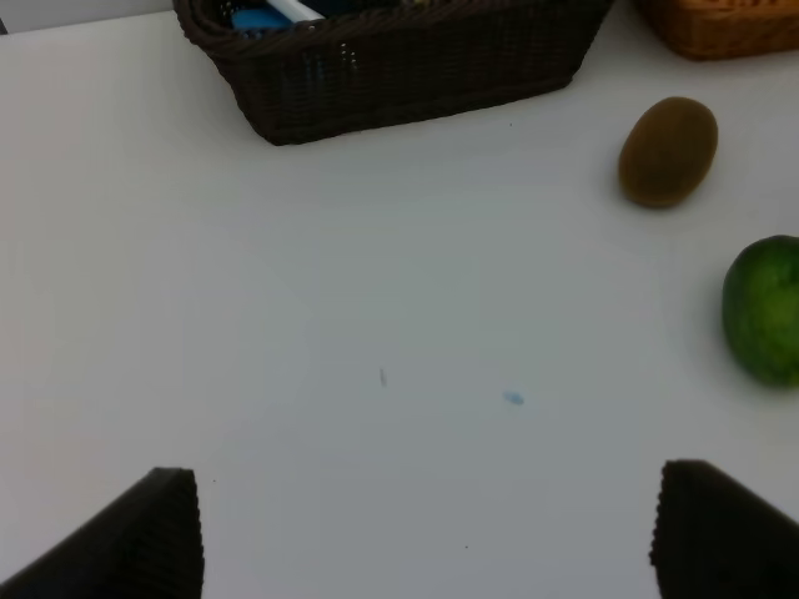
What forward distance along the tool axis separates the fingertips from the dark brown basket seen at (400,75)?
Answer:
0.407 metres
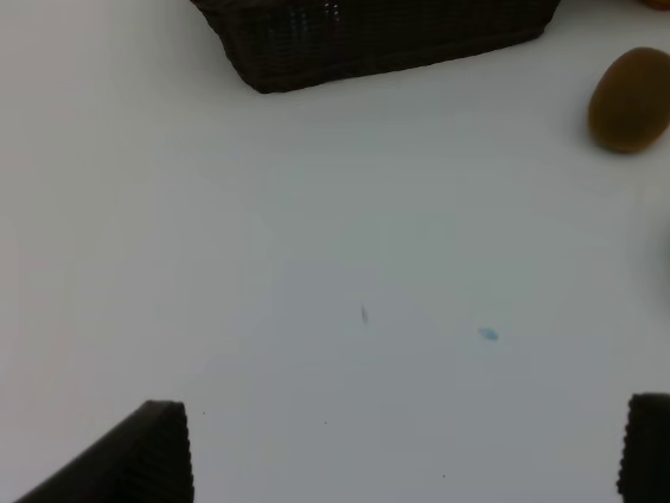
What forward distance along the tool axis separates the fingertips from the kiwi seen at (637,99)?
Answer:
0.361 metres
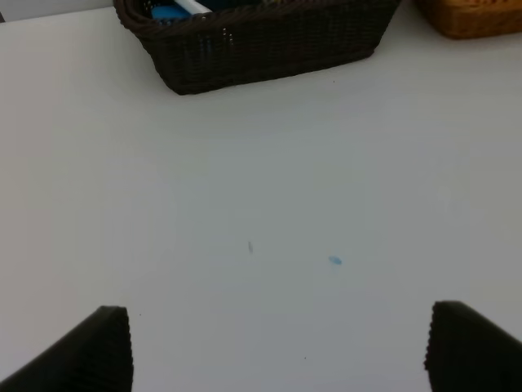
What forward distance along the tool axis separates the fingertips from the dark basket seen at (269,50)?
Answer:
0.411 metres
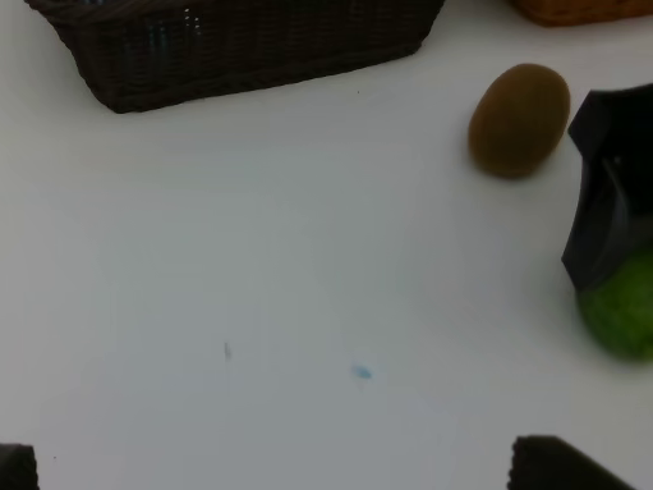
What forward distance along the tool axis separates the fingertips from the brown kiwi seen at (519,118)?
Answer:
0.361 metres
